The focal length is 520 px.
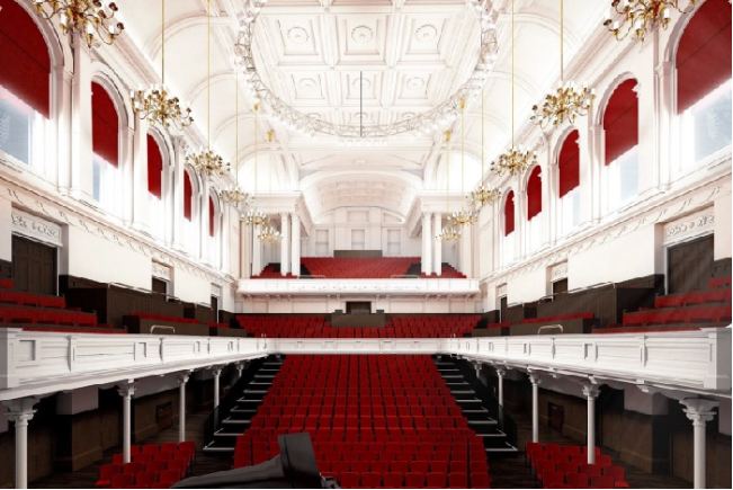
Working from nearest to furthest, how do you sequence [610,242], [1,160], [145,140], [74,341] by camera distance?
1. [74,341]
2. [1,160]
3. [610,242]
4. [145,140]

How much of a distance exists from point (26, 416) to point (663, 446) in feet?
34.5

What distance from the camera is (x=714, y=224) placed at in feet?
27.6

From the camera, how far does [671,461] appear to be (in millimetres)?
9695

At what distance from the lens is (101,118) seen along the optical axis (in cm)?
1198

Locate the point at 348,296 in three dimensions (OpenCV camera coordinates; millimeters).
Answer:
(-866, 2490, 24766)

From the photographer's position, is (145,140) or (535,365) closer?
(535,365)

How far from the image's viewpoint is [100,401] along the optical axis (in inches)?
443

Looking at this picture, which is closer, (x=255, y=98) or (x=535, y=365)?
(x=535, y=365)

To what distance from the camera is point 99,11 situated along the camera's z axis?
5867mm

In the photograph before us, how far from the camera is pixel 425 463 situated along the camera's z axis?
8203 millimetres

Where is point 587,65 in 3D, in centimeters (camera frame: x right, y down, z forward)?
(537, -435, 1253)

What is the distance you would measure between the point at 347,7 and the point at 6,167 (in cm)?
873

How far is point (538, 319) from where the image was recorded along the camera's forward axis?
44.8ft

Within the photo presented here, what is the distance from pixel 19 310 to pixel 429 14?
1137cm

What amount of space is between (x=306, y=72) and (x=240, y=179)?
9185 millimetres

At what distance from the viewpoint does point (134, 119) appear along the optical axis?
13523 mm

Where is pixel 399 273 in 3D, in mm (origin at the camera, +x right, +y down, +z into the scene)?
(1820, 1569, 28719)

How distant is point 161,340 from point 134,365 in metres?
1.18

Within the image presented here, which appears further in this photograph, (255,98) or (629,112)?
(255,98)

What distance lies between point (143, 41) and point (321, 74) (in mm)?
5747

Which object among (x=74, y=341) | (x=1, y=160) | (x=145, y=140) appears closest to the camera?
(x=74, y=341)

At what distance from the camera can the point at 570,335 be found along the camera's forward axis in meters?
8.68
